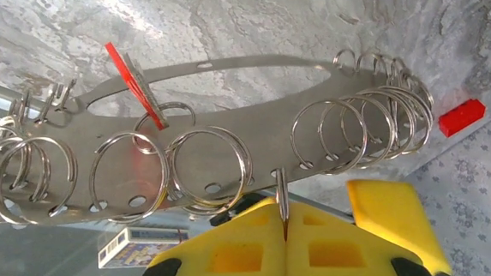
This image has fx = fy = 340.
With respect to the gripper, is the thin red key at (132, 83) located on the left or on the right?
left

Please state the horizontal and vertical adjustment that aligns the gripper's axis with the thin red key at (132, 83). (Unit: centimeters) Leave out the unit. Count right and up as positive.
(-10.5, -2.3)

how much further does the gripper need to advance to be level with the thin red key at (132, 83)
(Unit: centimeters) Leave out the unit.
14.5

